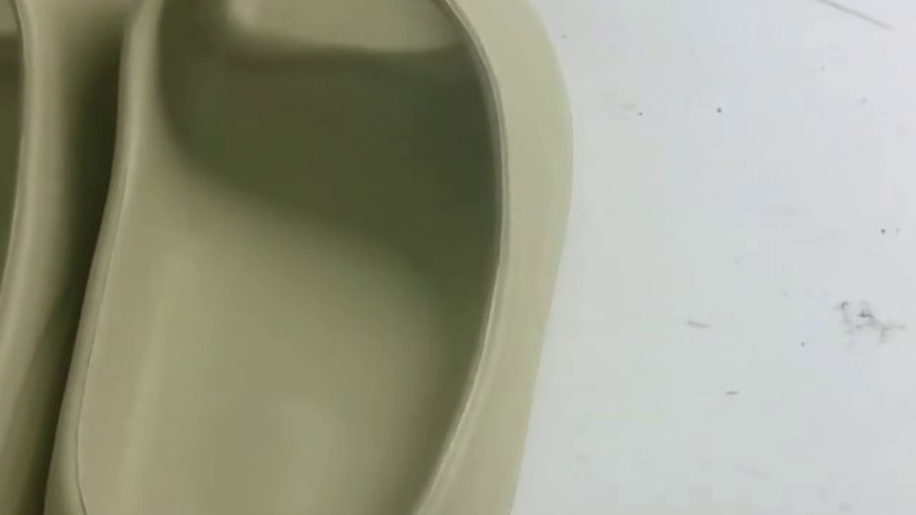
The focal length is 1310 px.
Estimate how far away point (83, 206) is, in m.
0.289
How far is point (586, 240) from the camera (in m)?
0.349
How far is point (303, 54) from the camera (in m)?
0.351
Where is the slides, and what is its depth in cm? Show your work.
Location: (298, 298)
Endpoints: (91, 270), (542, 347)
Size in the image = sqrt((542 - 91)^2 + (347 - 270)^2) = 458 px
Physical size: about 9.7 cm
Distance from the camera = focal length * physical size / size in the image = 1310 * 9.7 / 458 = 27.7 cm
